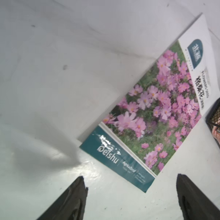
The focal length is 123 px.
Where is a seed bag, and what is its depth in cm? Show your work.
Position in the image: (156, 106)
Edges: (112, 169), (211, 47)
Apparent size = √((211 - 112)² + (169 - 47)²) = 157 px
Actual size ≈ 18.0 cm
Distance = focal length · actual size / apparent size = 123 · 18.0 / 157 = 14.1 cm
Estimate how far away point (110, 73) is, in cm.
9.4
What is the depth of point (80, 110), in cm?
9.1
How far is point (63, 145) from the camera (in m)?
0.091
